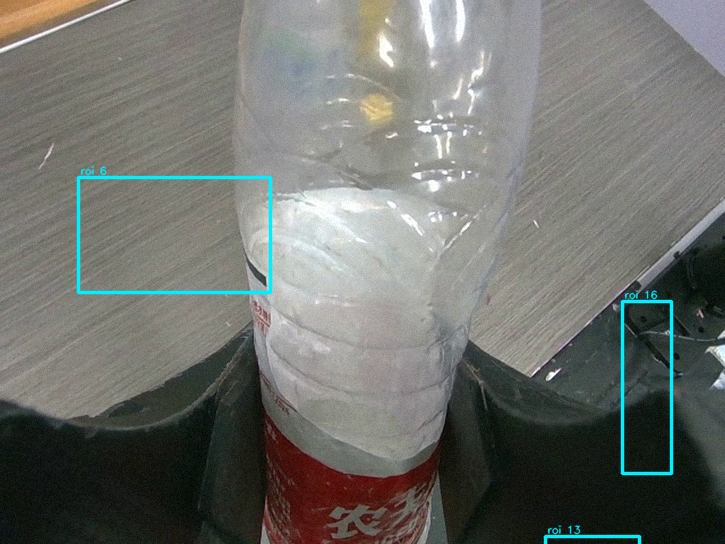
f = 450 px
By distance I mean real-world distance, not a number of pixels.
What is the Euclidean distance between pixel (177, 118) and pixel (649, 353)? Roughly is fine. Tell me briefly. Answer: roughly 18 inches
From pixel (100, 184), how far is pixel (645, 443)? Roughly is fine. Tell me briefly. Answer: My estimate is 16 inches.
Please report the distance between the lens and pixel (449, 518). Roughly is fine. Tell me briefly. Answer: The camera is 5 inches from pixel (449, 518).
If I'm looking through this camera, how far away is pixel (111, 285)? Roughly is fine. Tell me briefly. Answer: I'd estimate 13 inches.
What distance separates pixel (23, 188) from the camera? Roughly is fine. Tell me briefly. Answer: 13 inches from the camera.
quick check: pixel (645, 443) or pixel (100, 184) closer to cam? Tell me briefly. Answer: pixel (645, 443)
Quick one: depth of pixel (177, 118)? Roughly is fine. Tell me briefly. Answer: Looks like 15 inches.
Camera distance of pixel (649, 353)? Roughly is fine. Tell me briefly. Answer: That's 15 inches.
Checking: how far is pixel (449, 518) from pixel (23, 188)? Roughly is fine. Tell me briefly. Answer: It's about 15 inches.
